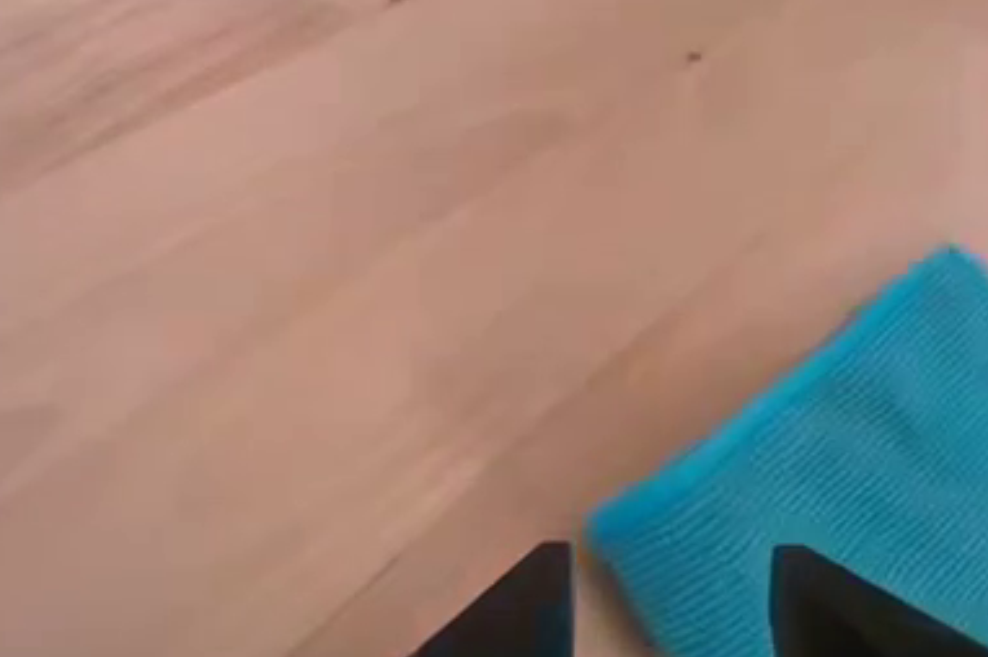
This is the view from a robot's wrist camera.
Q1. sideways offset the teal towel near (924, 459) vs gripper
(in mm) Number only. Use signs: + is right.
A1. +70

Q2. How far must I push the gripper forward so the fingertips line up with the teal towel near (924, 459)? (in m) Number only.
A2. 0.085

